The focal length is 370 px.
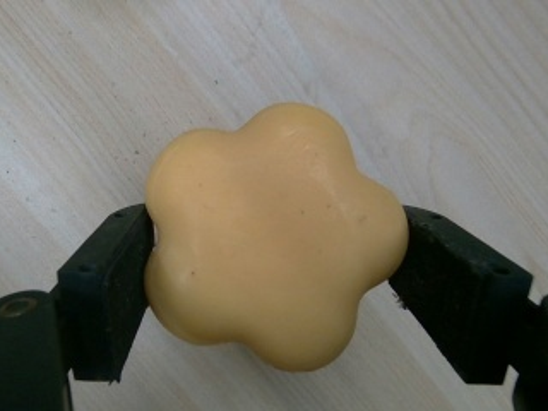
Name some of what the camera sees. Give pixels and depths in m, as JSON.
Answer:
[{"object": "soap", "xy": [274, 235], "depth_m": 0.074}]

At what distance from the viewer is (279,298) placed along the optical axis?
72 mm

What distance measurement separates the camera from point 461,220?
0.174 m

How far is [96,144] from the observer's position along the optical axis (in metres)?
0.142

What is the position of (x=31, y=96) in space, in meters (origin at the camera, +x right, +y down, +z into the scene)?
(-0.095, -0.043, 0.137)

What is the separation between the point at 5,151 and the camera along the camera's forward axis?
0.135 m

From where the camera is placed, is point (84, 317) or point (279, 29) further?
point (279, 29)

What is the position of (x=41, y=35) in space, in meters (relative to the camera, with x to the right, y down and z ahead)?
(-0.092, -0.068, 0.138)

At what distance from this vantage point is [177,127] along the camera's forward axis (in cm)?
14.9

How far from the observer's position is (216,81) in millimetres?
152

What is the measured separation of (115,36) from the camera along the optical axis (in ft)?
0.474

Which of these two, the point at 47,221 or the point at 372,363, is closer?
the point at 47,221

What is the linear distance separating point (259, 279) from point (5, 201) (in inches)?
4.72

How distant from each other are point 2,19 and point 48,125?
4.5 cm

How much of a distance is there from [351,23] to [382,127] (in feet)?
0.156

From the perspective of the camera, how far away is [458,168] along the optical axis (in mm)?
174

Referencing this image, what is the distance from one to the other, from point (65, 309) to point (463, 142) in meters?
0.172

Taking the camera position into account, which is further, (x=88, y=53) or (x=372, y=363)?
(x=372, y=363)
